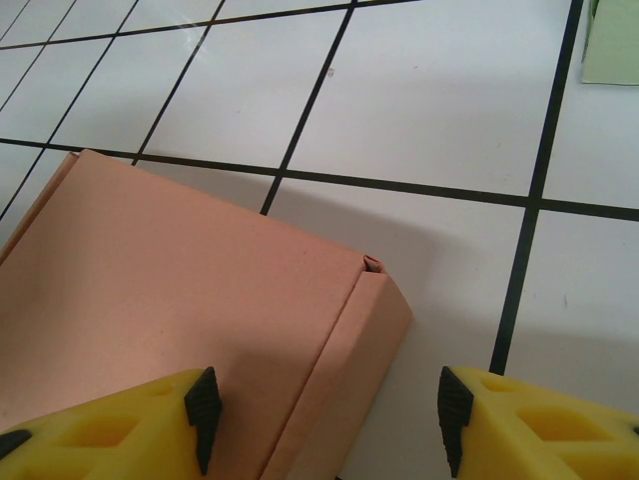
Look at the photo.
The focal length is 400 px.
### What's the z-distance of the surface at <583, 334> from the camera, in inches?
4.2 in.

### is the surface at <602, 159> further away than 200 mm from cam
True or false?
False

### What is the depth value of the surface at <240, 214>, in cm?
11.7 cm from the camera.

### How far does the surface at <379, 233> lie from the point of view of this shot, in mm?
The depth is 143 mm.

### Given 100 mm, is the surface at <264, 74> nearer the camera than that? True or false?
False

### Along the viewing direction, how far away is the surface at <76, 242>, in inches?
The surface at <76, 242> sits about 5.6 in away.

